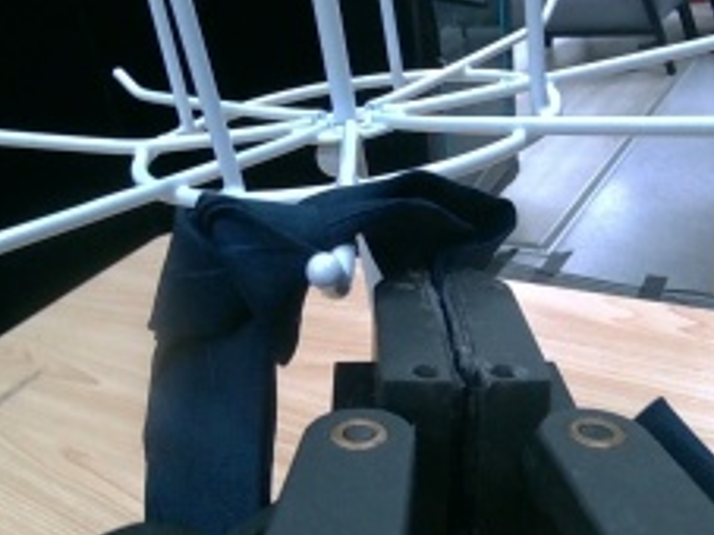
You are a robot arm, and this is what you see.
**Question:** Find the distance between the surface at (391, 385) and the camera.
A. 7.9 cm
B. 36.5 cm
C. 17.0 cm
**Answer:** A

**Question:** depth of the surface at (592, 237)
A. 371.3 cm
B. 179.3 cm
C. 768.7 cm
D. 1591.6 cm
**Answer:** B

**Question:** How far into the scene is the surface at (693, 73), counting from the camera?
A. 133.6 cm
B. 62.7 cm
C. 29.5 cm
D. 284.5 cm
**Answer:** D

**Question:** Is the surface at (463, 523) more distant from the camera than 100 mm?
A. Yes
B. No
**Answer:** B

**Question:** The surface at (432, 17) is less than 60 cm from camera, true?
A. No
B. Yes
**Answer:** A

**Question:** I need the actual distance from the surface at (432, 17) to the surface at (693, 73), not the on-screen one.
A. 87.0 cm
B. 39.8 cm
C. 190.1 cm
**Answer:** C

